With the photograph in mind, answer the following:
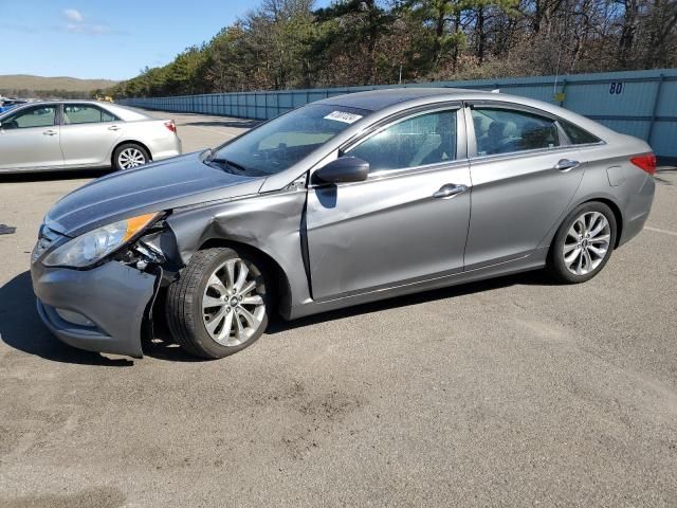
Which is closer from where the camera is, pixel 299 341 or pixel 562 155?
pixel 299 341

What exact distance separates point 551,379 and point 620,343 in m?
0.78

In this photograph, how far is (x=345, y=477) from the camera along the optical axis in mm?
2352

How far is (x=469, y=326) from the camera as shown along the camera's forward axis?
380cm

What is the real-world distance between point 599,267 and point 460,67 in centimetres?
3109

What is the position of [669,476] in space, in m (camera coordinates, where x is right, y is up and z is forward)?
(1.44, -0.97, 2.34)

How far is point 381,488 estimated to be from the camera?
2.28 meters

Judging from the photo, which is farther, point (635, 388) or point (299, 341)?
point (299, 341)

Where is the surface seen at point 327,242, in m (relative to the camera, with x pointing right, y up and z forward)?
(-0.07, 0.07, 3.40)

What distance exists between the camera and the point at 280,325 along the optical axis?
384cm

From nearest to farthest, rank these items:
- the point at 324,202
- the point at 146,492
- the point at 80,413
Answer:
the point at 146,492 < the point at 80,413 < the point at 324,202

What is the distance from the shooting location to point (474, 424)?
2.71 m

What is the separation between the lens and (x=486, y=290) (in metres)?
4.48

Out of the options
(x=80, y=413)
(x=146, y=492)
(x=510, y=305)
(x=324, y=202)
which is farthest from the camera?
(x=510, y=305)

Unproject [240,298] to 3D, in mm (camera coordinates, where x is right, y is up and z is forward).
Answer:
(-610, -280, 3344)

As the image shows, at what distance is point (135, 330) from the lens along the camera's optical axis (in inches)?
120

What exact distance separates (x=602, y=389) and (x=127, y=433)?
2.56 metres

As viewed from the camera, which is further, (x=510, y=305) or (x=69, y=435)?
(x=510, y=305)

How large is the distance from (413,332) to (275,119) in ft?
7.45

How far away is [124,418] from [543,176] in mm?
3330

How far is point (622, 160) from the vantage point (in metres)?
4.54

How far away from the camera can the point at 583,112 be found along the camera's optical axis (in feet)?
52.1

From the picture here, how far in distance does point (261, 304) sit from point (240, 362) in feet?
1.28
